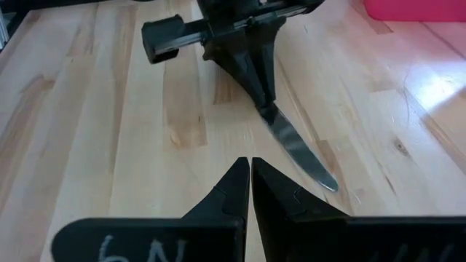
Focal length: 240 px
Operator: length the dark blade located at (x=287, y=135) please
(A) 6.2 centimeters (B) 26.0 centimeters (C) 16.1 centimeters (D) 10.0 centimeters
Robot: D
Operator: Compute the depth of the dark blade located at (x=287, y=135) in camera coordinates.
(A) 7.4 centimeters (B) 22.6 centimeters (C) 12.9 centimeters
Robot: B
